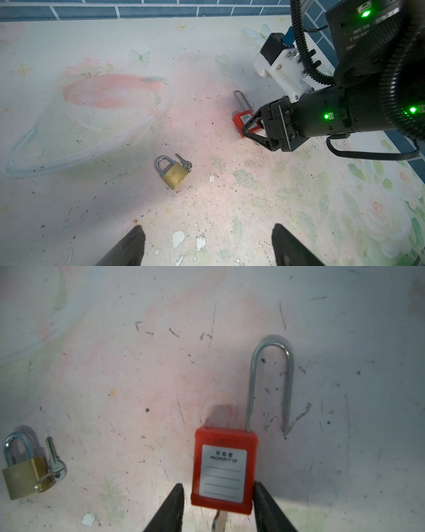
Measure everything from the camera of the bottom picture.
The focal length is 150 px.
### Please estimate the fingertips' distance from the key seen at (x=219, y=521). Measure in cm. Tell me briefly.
The Euclidean distance from the gripper fingertips to the key seen at (x=219, y=521) is 3.7 cm.

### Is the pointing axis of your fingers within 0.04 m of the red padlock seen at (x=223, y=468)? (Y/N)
Y

